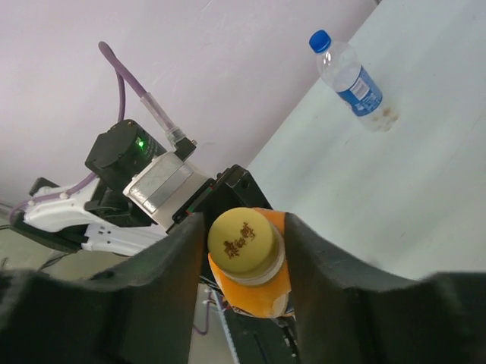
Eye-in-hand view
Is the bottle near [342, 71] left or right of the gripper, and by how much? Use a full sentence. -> Compared with the fingertips, the bottle near [342, 71] sits off to the side by 156 millimetres right.
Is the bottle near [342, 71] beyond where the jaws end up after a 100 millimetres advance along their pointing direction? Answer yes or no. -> Yes
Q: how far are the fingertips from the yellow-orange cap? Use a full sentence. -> The gap between the jaw tips and the yellow-orange cap is about 22 millimetres.
